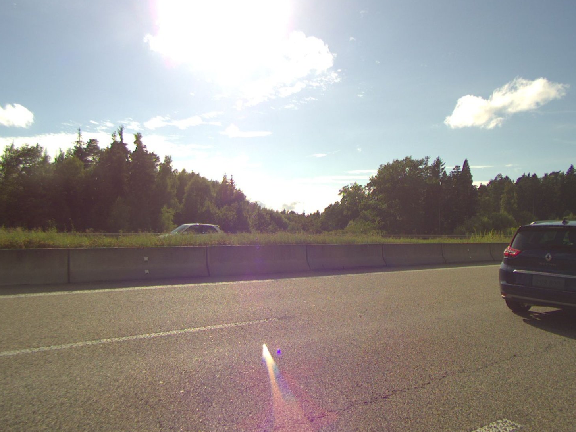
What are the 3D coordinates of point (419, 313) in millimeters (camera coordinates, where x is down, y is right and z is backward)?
(1542, 2157, -6628)

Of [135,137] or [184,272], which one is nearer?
[184,272]

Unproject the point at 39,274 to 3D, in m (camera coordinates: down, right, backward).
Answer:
(1.25, -5.56, -8.29)

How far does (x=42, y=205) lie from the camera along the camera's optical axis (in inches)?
2138

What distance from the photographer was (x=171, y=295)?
24.8 feet

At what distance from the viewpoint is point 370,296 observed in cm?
799

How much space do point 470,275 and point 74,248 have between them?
821 cm

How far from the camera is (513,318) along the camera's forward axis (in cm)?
525

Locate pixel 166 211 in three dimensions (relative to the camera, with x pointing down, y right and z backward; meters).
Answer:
(-0.80, -21.11, -66.21)

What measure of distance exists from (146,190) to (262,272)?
6167cm

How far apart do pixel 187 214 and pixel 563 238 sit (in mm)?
75766

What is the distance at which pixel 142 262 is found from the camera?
973cm

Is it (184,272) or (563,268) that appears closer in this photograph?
(563,268)

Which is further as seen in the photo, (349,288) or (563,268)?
(349,288)

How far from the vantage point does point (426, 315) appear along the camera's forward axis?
6.50 metres

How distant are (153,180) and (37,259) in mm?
68371

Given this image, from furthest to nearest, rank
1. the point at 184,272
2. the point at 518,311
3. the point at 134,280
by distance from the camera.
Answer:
the point at 184,272 > the point at 134,280 > the point at 518,311

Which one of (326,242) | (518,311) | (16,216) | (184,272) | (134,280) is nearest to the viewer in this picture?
(518,311)

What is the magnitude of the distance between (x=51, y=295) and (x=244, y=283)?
4.06m

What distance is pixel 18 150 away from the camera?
5373 centimetres

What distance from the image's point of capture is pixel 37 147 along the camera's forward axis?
186 feet

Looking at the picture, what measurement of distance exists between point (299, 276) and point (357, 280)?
154 cm

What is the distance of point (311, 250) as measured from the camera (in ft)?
42.5
